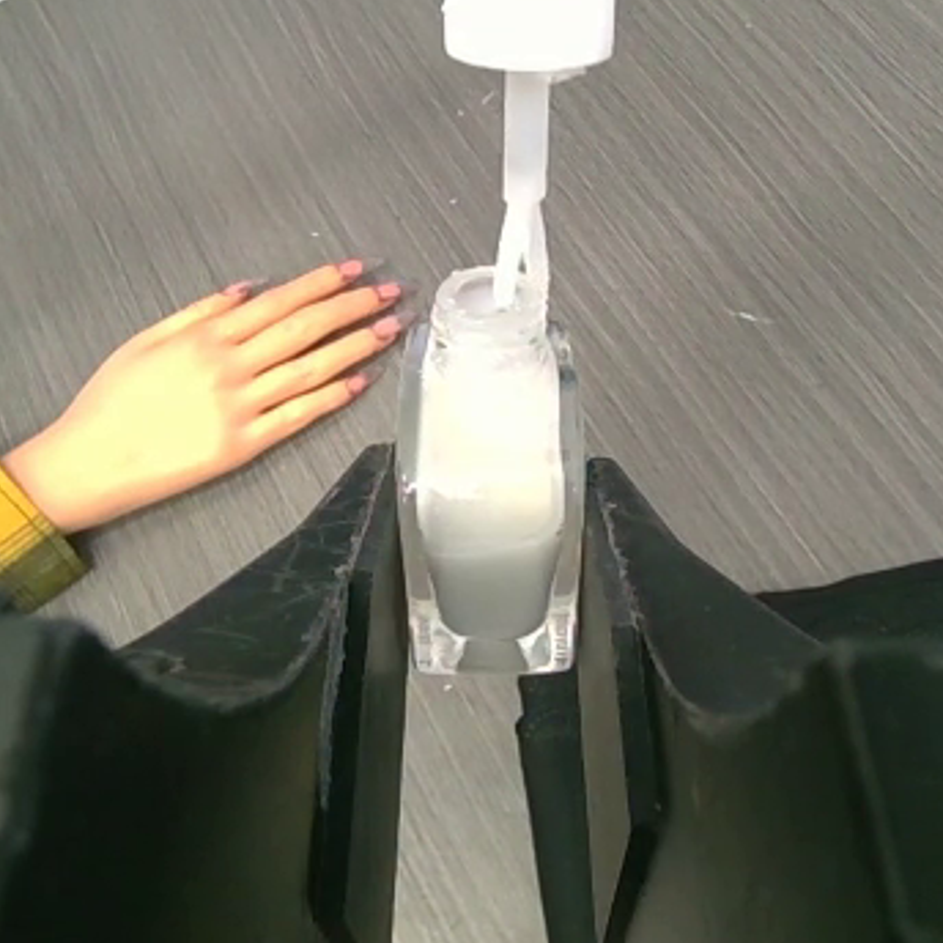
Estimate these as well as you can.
<question>From the little white bottle, which vertical direction in the image leads to the white cap seen at (519, 15)? Say up or down.</question>
<answer>up</answer>
<question>Is the little white bottle narrower than 10 mm or not?</question>
<answer>no</answer>
